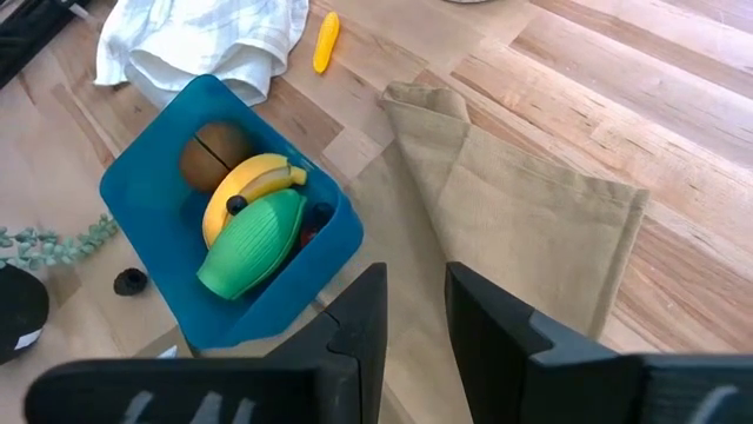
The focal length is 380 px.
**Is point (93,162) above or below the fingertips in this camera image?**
above

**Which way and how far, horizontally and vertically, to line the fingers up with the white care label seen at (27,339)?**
left: 322 mm and down: 164 mm

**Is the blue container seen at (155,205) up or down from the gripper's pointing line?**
down

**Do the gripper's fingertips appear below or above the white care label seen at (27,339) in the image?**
above

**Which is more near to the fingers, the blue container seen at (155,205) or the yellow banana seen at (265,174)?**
the yellow banana

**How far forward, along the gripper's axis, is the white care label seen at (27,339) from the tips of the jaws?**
about 174 mm

